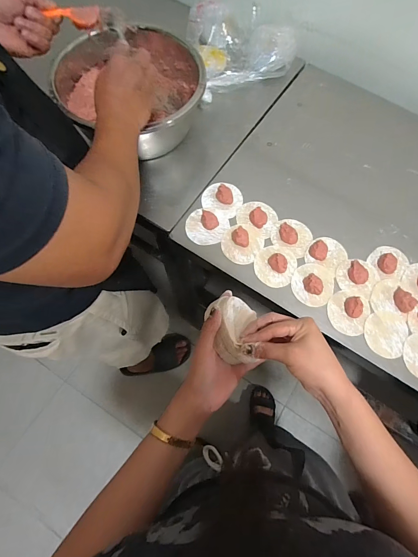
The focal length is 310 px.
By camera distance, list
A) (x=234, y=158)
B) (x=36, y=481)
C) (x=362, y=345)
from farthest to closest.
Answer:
(x=36, y=481) > (x=234, y=158) > (x=362, y=345)

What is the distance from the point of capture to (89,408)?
4.059ft

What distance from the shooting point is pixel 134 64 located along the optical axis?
471 mm

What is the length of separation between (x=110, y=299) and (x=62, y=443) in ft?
3.015

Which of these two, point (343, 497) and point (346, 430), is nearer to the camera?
point (346, 430)

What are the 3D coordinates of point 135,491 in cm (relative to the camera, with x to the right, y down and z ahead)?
(-7.3, 21.2, 31.5)

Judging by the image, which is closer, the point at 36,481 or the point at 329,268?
the point at 329,268

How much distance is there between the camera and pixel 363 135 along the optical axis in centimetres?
71.2

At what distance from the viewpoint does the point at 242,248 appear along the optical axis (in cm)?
60.5

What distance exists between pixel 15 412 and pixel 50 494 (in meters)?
0.326

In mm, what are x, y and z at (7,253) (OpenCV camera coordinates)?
(-156, -19, 253)

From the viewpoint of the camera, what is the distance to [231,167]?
0.677 m

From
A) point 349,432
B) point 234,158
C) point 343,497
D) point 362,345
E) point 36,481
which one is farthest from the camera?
point 36,481

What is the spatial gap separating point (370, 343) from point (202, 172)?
0.498 metres

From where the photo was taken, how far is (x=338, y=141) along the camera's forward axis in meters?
0.714

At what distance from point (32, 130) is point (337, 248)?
52.5cm

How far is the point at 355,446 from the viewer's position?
0.314 m

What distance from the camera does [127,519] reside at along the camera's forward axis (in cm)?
29.9

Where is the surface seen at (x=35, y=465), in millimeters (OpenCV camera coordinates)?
(-642, 694, 1192)

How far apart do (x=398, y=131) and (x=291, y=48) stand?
323 mm

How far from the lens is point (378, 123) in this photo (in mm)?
708

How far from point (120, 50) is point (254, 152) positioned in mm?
310

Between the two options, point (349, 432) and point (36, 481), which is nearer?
point (349, 432)
